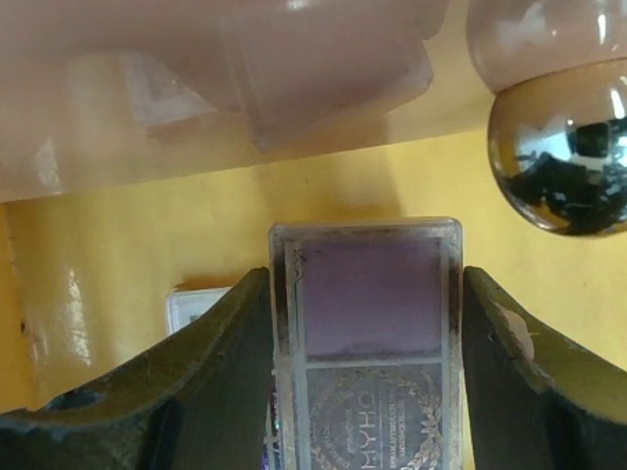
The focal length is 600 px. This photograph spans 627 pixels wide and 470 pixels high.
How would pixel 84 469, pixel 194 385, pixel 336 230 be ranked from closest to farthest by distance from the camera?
pixel 84 469
pixel 194 385
pixel 336 230

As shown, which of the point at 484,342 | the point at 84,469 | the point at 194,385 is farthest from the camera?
the point at 484,342

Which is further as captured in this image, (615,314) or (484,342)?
(615,314)

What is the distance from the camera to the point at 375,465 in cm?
16.1

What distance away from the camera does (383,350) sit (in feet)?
0.501

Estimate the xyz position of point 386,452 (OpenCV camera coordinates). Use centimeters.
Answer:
(2.0, 5.8, 16.0)

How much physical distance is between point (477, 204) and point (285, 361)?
7.5 centimetres

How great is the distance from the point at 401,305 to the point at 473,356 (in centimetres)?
3.0

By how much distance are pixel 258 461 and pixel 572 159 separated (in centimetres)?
8.7

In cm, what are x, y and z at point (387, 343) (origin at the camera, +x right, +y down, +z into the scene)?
(1.9, 2.8, 15.2)

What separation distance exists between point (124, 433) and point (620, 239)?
6.82 inches

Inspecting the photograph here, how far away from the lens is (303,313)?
0.496ft

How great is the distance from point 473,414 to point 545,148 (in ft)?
0.258

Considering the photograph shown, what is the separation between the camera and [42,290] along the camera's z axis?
167mm

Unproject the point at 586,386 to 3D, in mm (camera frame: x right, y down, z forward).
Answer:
(35, 20, 75)

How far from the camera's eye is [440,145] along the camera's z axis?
17.7cm

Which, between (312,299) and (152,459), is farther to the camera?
(312,299)

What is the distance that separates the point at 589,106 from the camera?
0.195 feet

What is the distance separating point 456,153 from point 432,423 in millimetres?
78

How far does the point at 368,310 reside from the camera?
150mm

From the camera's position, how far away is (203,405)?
82 millimetres

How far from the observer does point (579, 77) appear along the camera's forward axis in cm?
6.1

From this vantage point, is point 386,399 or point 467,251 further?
point 467,251
